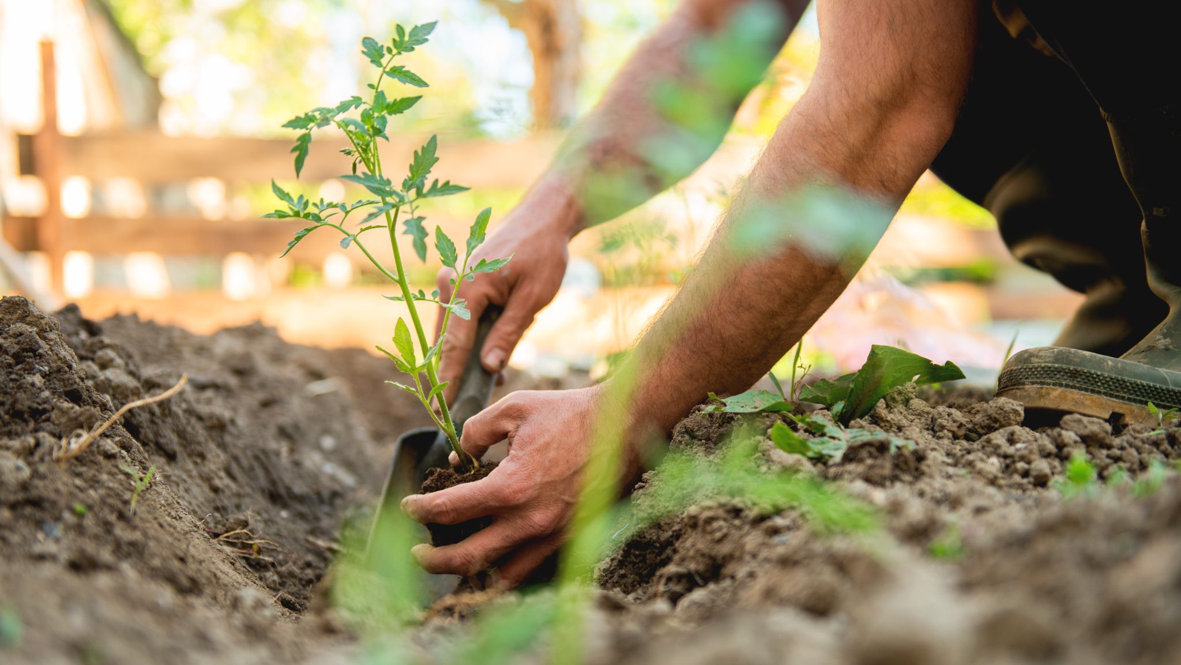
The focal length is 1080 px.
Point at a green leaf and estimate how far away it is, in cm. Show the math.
Position in the image: (891, 377)
Opposite edges: (845, 401), (953, 363)
Apparent size = √((953 − 845)² + (401 − 363)²) = 114 px
Actual size ≈ 6.5 cm
Distance from the camera = focal length × actual size ÷ apparent size = 1080 × 6.5 ÷ 114 = 61.6 cm
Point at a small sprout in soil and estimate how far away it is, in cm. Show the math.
Position in the image: (388, 214)
Opposite edges: (364, 40), (466, 469)
Apparent size = √((466 − 364)² + (469 − 40)²) = 441 px
Actual size ≈ 23.8 cm
Distance from the camera = focal length × actual size ÷ apparent size = 1080 × 23.8 ÷ 441 = 58.3 cm
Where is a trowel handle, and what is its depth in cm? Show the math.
Position in the image: (475, 375)
Opposite edges: (461, 432), (493, 305)
Apparent size = √((493 − 461)² + (432 − 305)²) = 131 px
Actual size ≈ 9.1 cm
Distance from the camera = focal length × actual size ÷ apparent size = 1080 × 9.1 ÷ 131 = 75.0 cm
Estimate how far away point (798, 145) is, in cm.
60.0
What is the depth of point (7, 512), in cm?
47.4
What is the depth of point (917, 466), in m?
0.537
